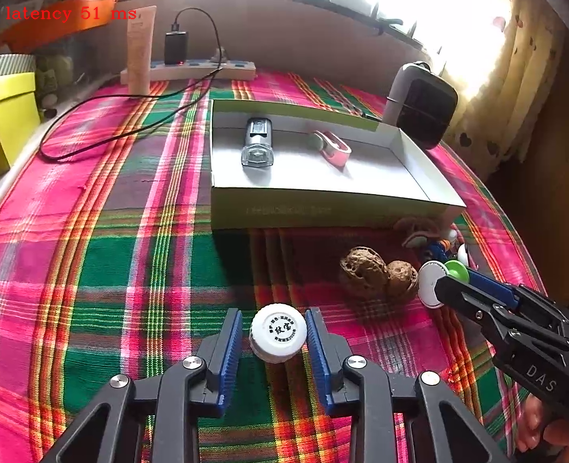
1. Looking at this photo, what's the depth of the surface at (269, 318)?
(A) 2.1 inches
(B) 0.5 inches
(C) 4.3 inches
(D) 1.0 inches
(C)
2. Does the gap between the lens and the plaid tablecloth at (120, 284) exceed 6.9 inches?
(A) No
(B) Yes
(A)
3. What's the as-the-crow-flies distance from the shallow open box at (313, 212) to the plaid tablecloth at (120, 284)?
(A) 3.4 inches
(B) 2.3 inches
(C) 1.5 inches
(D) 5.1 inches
(D)
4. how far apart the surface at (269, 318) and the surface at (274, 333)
0.3 inches
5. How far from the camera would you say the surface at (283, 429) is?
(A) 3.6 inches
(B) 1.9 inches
(A)
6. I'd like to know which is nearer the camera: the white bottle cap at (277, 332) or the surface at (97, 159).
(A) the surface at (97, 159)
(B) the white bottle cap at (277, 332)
(B)
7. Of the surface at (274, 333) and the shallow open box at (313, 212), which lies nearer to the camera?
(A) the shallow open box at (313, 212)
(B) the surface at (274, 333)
(B)
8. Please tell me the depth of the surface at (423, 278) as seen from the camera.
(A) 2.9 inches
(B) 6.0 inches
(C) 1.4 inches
(B)
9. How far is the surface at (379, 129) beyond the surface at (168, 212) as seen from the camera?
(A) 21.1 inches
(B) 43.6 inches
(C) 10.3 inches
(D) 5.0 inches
(D)
